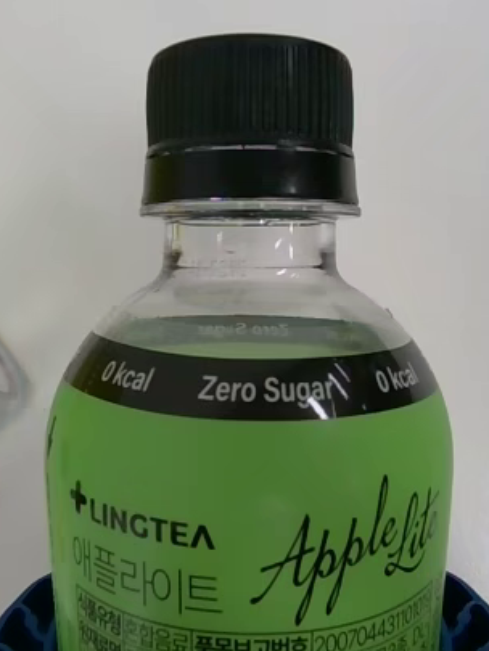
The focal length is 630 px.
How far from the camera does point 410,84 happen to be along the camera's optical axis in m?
0.220

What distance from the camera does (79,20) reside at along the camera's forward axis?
247 millimetres

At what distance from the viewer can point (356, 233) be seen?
0.213 metres

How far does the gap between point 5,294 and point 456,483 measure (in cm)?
16.8

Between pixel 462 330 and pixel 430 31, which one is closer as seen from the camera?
pixel 462 330

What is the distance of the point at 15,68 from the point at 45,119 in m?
0.027

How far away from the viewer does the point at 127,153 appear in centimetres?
23.3

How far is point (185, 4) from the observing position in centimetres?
24.1

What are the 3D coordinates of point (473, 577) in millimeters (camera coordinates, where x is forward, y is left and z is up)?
(185, -69, -76)

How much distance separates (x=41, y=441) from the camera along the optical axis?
21.6 cm

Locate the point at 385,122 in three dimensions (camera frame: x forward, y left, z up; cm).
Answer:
(21.9, -4.8, 6.9)

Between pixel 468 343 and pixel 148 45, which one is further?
pixel 148 45

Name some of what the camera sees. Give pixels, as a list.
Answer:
- green-label bottle (251,518)

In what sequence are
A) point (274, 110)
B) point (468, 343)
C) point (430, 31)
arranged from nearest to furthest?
point (274, 110) < point (468, 343) < point (430, 31)

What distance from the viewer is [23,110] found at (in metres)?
0.244

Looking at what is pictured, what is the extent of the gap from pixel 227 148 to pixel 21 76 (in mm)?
192

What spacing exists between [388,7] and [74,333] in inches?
6.29

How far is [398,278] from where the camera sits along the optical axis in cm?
20.7
